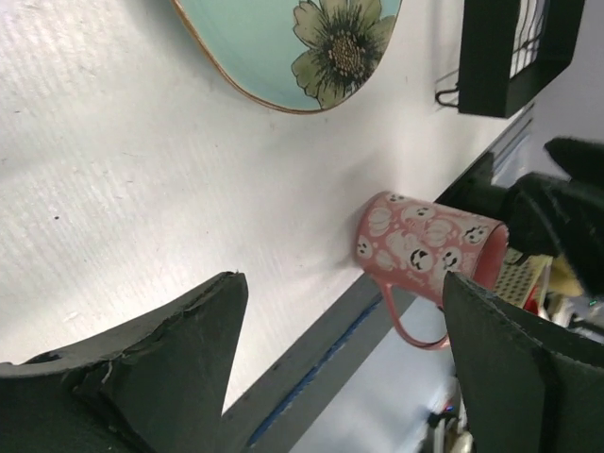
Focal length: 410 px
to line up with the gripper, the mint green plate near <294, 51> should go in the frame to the right.
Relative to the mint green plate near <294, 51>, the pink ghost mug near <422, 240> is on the right in the image.
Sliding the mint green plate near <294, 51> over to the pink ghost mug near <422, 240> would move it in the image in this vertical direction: down.
